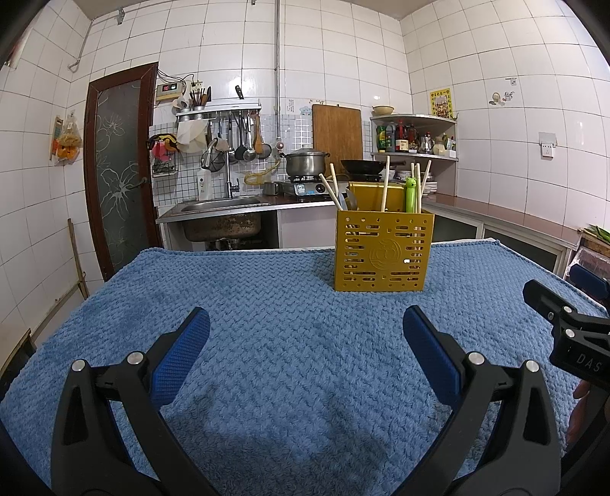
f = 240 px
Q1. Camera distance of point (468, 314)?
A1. 27.8 centimetres

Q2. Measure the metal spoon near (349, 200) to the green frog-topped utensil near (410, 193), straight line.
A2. 11.2 centimetres

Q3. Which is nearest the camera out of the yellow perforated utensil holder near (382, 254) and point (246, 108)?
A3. The yellow perforated utensil holder near (382, 254)

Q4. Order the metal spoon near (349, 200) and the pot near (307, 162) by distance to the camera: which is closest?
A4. The metal spoon

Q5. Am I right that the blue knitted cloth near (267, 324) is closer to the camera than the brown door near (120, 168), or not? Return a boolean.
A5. True

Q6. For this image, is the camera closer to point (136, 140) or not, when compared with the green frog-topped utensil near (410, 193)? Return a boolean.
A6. False

